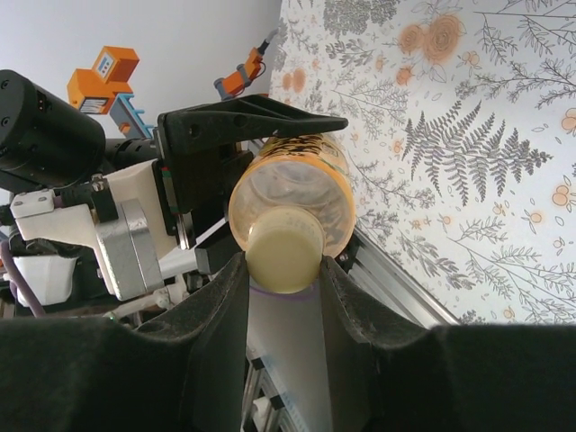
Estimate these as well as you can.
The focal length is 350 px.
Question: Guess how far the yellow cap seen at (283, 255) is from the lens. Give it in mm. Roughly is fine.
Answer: Around 139 millimetres.

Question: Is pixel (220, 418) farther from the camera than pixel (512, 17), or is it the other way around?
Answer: Pixel (512, 17).

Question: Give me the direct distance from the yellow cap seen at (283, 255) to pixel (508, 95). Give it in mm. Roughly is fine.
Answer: Around 287 millimetres.

